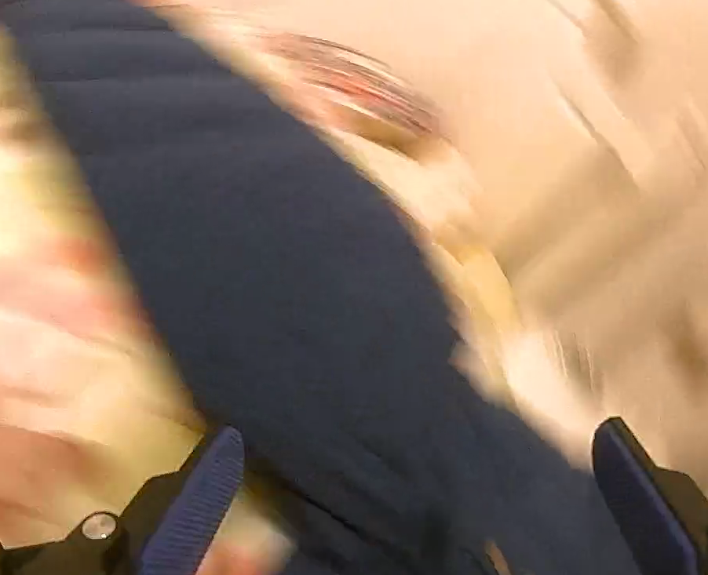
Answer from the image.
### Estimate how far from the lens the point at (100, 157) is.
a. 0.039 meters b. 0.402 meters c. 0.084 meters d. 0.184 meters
d

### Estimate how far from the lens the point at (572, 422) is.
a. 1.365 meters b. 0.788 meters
b

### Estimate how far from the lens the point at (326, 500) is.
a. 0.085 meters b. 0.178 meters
b

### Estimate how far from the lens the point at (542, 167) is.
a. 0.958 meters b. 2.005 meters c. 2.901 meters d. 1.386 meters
a

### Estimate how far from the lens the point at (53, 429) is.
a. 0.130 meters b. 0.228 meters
a

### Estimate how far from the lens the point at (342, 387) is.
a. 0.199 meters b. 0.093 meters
a

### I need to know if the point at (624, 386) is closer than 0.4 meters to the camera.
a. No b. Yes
a

